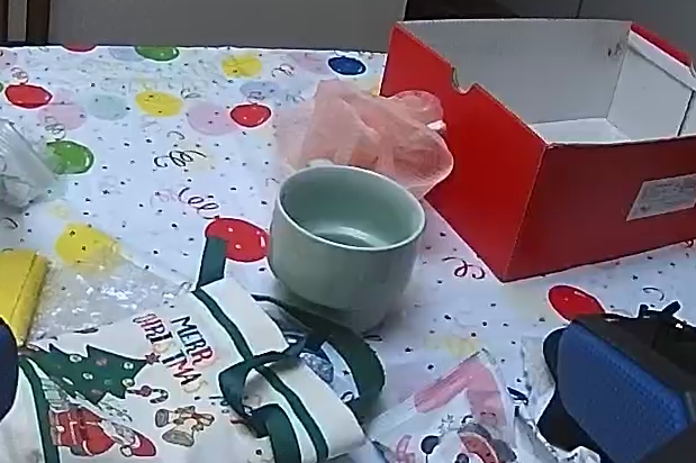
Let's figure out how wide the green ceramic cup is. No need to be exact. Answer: 8 cm
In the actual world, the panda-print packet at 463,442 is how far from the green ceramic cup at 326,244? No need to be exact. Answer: 13 cm
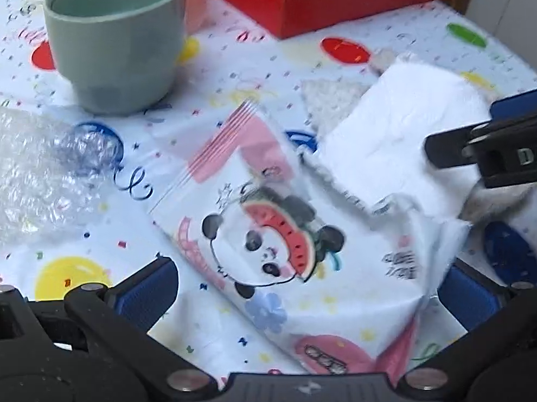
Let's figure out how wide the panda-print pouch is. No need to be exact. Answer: 6 cm
